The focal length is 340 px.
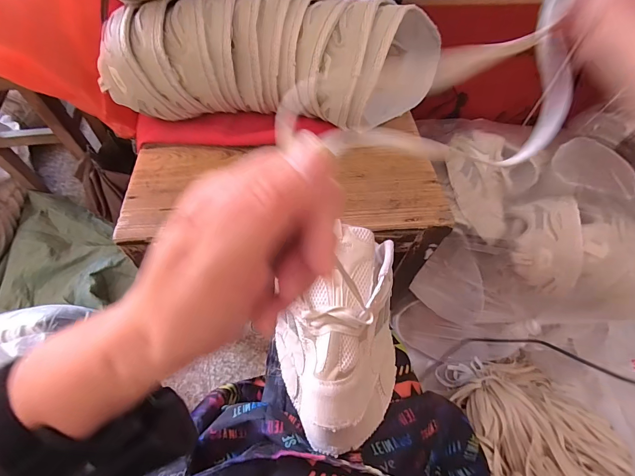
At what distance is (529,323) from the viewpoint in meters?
0.621

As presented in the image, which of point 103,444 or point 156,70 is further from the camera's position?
point 156,70

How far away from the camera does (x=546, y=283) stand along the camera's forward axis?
549 mm

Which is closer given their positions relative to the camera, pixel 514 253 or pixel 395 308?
pixel 514 253

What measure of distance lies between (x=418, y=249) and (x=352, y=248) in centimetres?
16.9

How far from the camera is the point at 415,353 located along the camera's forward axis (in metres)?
0.768

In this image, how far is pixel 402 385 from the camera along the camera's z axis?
1.251ft

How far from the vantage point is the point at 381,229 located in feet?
1.424

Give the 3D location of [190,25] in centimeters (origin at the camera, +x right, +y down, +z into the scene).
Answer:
(-14.6, -24.4, 38.3)

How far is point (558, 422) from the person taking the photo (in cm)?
60.1

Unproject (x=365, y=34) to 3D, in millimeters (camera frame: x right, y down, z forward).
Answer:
(55, -232, 391)

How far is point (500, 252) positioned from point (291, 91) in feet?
1.359

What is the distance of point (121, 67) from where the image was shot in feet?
1.322

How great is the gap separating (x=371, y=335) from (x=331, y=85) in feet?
0.987

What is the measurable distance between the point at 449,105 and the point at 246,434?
740mm

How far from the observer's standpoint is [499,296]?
0.613m

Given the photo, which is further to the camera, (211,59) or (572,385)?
(572,385)

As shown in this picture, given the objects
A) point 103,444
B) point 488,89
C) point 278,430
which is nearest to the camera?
point 103,444

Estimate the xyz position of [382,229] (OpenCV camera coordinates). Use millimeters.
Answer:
(83, -11, 434)

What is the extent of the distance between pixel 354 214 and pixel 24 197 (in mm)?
983

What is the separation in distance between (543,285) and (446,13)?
1.515ft

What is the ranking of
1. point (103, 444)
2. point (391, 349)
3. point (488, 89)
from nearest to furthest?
1. point (103, 444)
2. point (391, 349)
3. point (488, 89)

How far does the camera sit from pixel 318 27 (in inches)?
15.47
